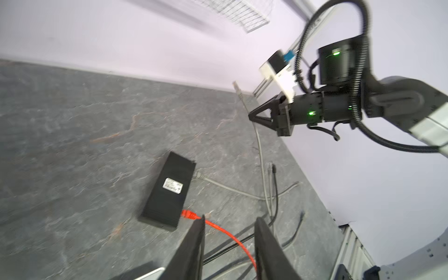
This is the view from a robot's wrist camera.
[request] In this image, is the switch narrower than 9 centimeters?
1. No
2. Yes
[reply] 2. Yes
